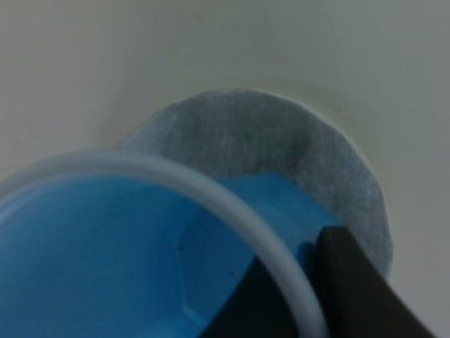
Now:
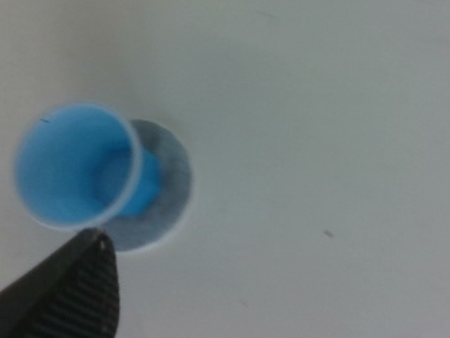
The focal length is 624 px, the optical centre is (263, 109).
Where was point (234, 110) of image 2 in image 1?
out of view
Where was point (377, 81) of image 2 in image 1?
out of view
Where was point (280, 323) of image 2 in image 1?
out of view
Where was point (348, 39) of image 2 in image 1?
out of view
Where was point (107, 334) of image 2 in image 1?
on the gripper
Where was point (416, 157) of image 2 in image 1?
out of view
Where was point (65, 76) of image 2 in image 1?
out of view
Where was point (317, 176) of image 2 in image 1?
out of view
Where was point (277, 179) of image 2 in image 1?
out of view
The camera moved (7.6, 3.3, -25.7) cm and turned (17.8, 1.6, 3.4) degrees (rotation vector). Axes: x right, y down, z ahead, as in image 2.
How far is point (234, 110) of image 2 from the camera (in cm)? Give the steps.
Match in image 1: out of view, so can't triangulate
Depth by eye ≈ 42.4 cm
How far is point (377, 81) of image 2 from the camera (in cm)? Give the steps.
Match in image 1: out of view, so can't triangulate
Depth by eye ≈ 41.5 cm
